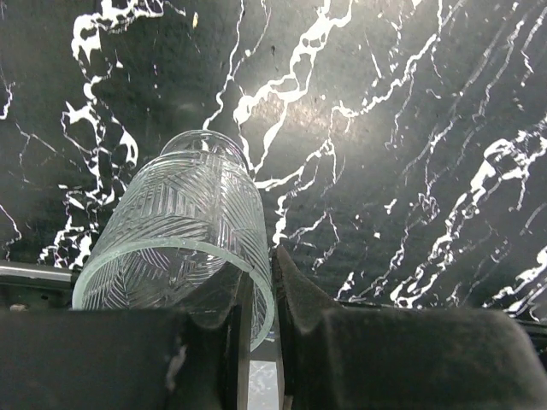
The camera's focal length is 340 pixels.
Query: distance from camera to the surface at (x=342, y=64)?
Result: 23 centimeters.
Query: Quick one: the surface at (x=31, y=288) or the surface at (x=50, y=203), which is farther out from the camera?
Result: The surface at (x=31, y=288).
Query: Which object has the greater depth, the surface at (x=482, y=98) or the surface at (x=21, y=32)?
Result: The surface at (x=482, y=98).
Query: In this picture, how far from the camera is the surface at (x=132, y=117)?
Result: 23 centimeters.
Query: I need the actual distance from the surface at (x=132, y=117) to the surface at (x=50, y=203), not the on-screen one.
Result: 10 centimeters.
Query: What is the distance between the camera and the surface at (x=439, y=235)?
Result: 33 centimeters.
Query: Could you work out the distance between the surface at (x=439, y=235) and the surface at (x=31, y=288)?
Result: 40 centimeters.
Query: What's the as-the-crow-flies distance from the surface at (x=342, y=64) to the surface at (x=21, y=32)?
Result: 20 centimeters.
